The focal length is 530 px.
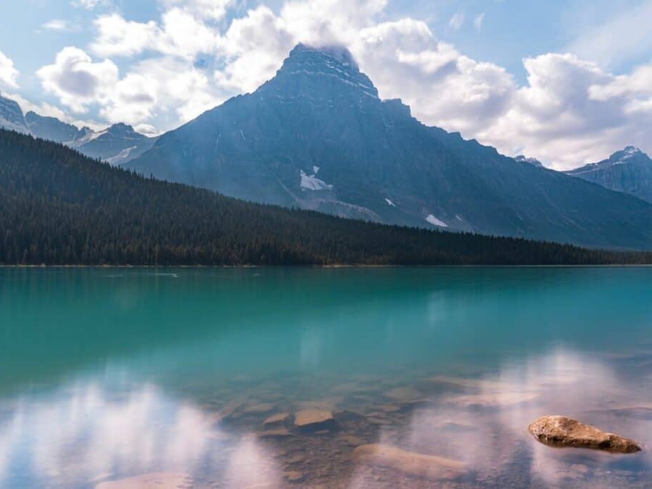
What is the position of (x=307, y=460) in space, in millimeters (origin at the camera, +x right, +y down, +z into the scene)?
(-529, 6093, 14872)

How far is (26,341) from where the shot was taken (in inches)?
1455

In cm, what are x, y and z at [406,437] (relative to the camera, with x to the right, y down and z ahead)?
(257, 621, 1701)

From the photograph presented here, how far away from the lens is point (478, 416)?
19.7 m

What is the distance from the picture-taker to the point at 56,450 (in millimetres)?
15616

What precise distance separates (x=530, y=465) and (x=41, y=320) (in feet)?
150

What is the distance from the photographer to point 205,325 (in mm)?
46393

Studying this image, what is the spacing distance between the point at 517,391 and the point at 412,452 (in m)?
10.2

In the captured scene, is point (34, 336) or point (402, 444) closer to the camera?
point (402, 444)

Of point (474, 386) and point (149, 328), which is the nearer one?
point (474, 386)

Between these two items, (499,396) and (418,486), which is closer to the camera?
(418,486)

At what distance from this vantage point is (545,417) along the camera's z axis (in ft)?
57.4

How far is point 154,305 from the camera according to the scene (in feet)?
206

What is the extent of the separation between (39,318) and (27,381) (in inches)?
1063

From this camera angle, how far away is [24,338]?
125ft

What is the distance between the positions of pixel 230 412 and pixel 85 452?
18.2 ft

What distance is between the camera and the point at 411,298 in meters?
76.9

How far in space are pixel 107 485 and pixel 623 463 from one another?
13.9 m

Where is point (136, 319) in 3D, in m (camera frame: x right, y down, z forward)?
(-18.10, 7.19, 50.01)

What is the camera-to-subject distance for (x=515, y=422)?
18873 mm

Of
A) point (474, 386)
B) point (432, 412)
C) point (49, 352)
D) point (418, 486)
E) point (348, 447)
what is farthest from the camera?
point (49, 352)

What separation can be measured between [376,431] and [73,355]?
22.1 m

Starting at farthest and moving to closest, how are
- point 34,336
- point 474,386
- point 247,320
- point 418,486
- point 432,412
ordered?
point 247,320 → point 34,336 → point 474,386 → point 432,412 → point 418,486
